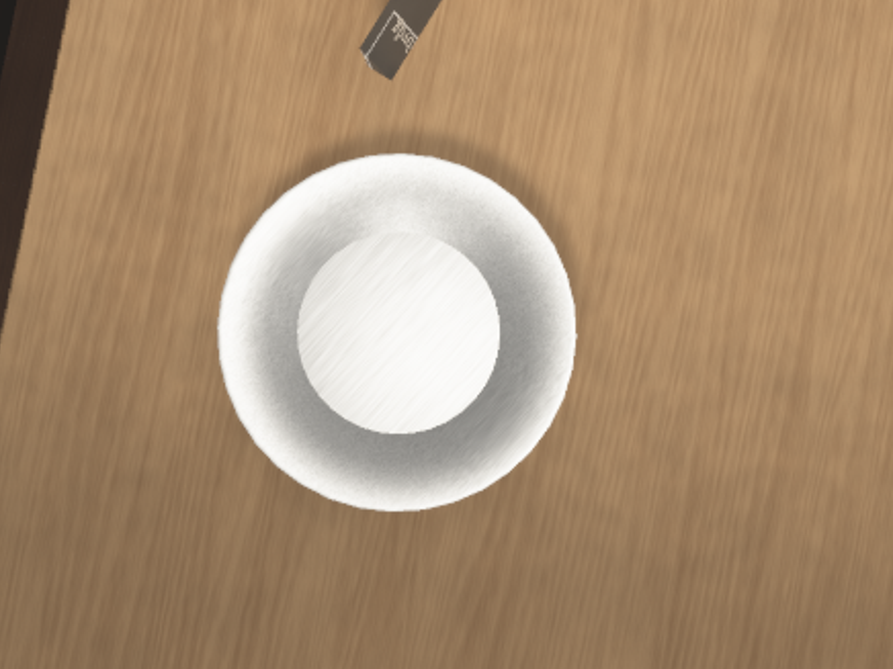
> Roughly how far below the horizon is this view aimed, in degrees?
87
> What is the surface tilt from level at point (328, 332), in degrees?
0
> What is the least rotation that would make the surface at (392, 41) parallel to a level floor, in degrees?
73
